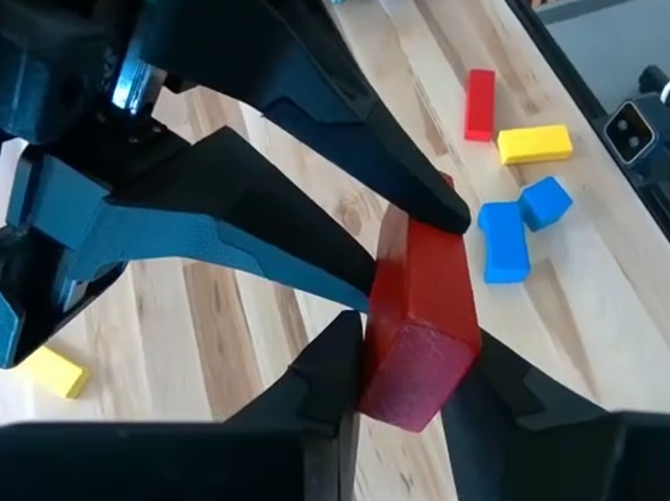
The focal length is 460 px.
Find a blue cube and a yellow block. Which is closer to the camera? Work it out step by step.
Blue cube: pixel (544, 201), depth ~ 37.9 cm
Yellow block: pixel (541, 143), depth ~ 42.2 cm
Depths: 37.9 < 42.2
Closer to the camera: blue cube
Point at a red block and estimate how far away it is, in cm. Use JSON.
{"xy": [482, 78], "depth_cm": 45.7}
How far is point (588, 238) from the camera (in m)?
0.400
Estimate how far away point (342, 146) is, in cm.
10.8
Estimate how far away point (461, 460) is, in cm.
8.6
